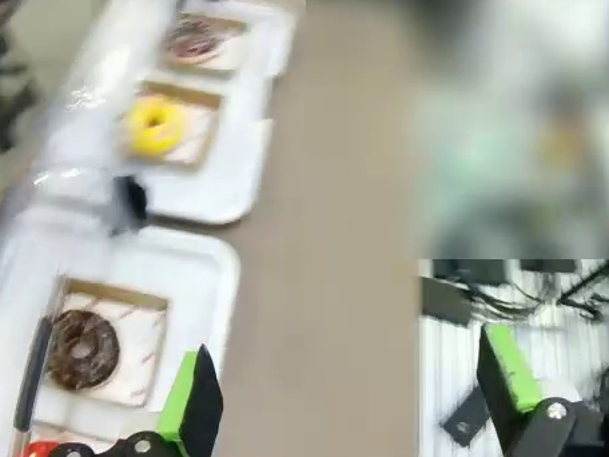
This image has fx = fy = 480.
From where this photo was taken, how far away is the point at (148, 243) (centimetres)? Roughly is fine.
58 cm
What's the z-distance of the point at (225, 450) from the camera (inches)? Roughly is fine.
19 in
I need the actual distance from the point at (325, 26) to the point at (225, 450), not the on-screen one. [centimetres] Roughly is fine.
74 cm
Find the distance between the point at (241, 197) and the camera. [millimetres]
626 mm
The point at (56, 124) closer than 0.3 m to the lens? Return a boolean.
false
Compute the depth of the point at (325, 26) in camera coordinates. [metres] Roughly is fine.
0.86 m
